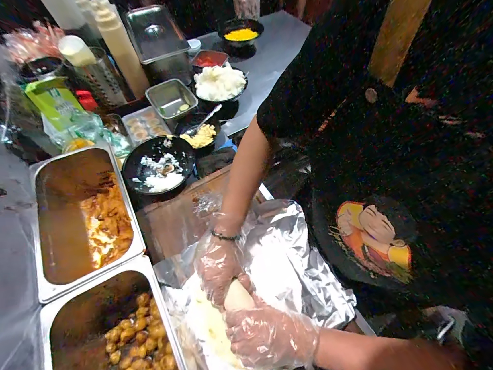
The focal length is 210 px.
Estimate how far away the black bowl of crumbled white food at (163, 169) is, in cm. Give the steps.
Edge pixels: (123, 165), (195, 165)
Actual size ~ 20.4 cm
Size in the image = 195 - 123 = 72 px
Depth = focal length * actual size / size in the image = 210 * 20.4 / 72 = 59.5 cm
